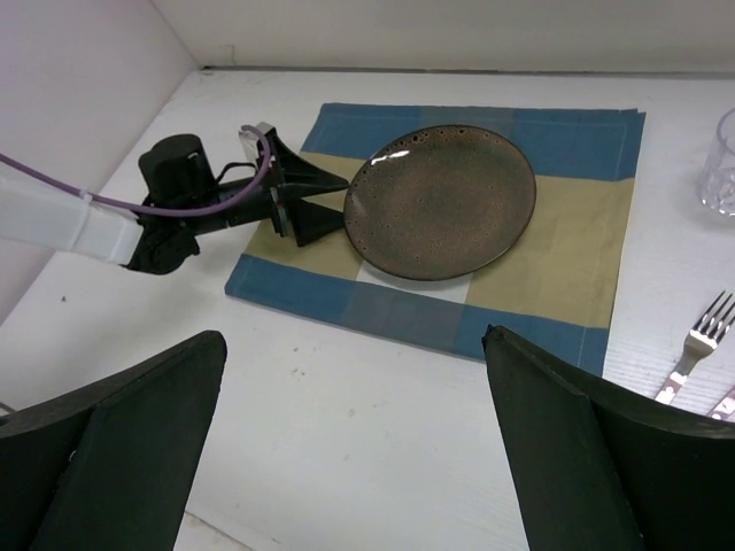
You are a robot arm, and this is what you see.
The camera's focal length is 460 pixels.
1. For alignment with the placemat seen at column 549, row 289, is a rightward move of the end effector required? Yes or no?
Yes
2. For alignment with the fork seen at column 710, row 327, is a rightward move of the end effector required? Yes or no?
Yes
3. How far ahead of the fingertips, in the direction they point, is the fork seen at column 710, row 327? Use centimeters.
15.5cm
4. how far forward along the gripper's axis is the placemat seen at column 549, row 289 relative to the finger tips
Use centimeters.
22.2cm
